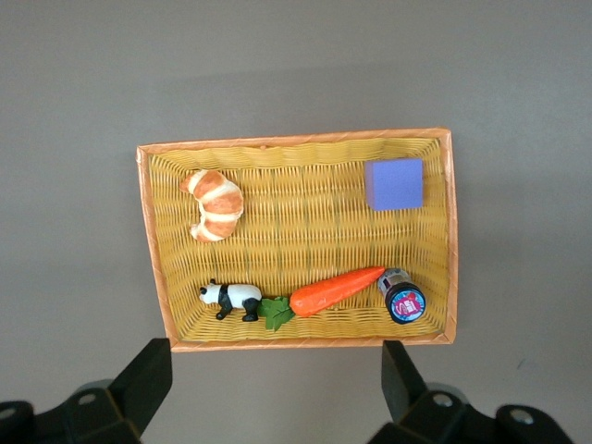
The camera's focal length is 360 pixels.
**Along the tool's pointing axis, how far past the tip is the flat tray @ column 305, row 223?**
359 millimeters.

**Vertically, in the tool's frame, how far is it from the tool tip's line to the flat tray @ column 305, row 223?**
Up 35 millimeters.

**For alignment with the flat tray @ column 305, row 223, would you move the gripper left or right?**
Right.

